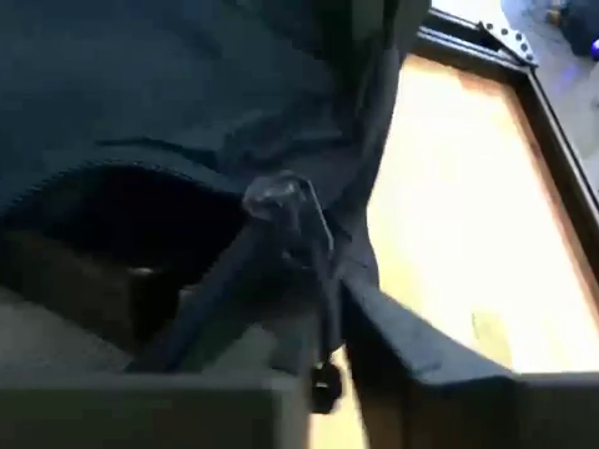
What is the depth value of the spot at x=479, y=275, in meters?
Estimated at 0.292 m.
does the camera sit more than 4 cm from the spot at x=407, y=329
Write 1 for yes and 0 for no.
1
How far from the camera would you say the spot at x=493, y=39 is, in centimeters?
About 42.5 cm from the camera.
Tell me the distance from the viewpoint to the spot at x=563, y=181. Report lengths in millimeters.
Looks like 362 mm.
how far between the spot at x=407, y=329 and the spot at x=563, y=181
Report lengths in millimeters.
Close to 369 mm.
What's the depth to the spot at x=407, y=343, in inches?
The camera is 2.6 in from the spot at x=407, y=343.
